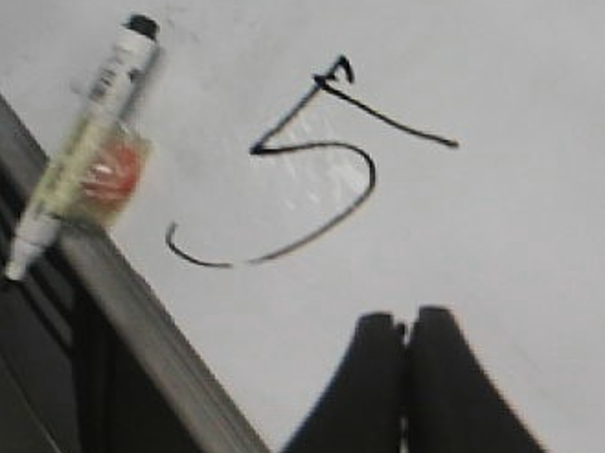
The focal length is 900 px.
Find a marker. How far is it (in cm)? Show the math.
Position in the image: (118, 83)
Edge pixels: (9, 278), (151, 20)
Span in pixels = √((151 − 9)² + (278 − 20)²) = 294 px
Real span ≈ 12.0 cm
Depth = focal length × real span ÷ span in pixels = 900 × 12.0 ÷ 294 = 36.7 cm
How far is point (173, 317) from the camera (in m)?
0.359
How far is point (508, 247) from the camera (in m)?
0.315
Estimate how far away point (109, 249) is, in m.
0.381
